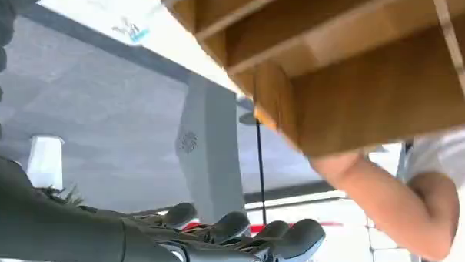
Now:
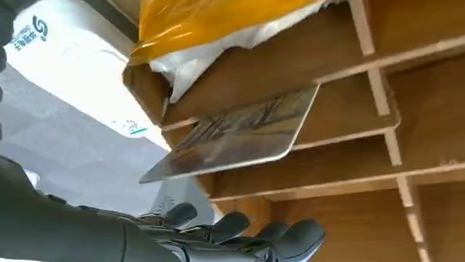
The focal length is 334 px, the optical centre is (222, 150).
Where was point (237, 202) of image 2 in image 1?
[256, 76]
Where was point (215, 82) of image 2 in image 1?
out of view
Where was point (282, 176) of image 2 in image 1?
[299, 23]
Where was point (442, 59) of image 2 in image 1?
out of view
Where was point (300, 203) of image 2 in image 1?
[322, 71]
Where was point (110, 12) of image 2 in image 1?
out of view
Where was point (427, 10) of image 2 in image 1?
out of view
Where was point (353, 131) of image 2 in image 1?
out of view
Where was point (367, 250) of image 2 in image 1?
[400, 99]
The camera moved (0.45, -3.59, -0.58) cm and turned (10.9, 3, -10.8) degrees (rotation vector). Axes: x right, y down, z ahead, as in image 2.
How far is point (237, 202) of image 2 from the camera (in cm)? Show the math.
In image 1: (256, 76)
Lens distortion: small
Corrected for the turn = (256, 76) rotated by (-10.9, -3, 10.8) degrees = (245, 146)
Disparity in y = 146 - 202 = -56 px
Pixels from centre = 146 - 150 = -4 px
Depth = (focal length × move down - pixels from centre × move ahead) / disparity = (334 × (-3.59) - (-4) × (-0.58)) / (-56) = (-1199.06 - 2.32) / (-56) = -1201.38 / (-56) = 21.5 cm
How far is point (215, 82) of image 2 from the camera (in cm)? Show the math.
In image 1: out of view, so can't triangulate
Depth ≈ 16.0 cm
